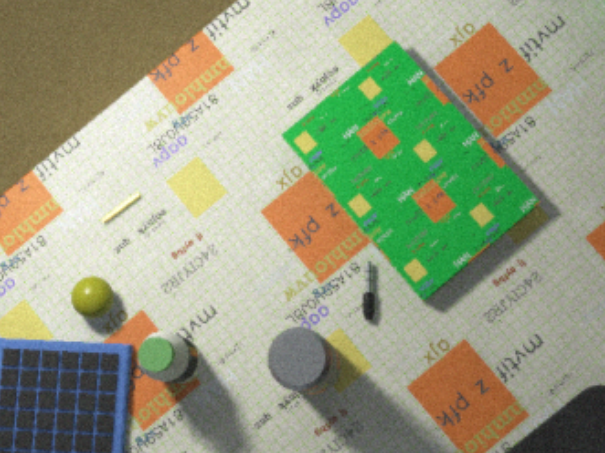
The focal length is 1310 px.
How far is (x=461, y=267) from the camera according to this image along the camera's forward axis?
120.5cm

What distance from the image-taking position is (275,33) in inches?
50.32

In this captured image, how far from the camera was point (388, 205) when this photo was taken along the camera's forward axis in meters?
1.221

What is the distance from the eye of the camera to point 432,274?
1207mm

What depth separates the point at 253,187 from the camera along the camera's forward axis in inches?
49.47

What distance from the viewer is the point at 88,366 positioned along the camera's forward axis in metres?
1.229

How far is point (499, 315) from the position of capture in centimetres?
121.5

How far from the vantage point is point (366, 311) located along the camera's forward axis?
3.993 ft
